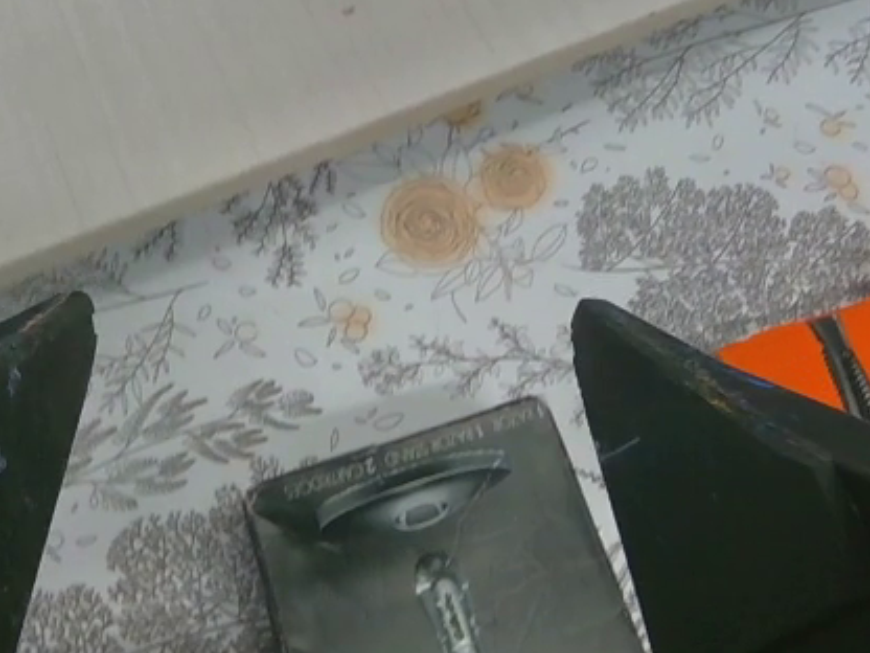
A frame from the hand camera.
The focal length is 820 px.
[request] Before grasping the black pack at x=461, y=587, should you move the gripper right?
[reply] yes
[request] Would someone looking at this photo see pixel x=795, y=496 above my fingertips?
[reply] no
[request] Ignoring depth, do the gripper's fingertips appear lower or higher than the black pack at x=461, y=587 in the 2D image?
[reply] higher
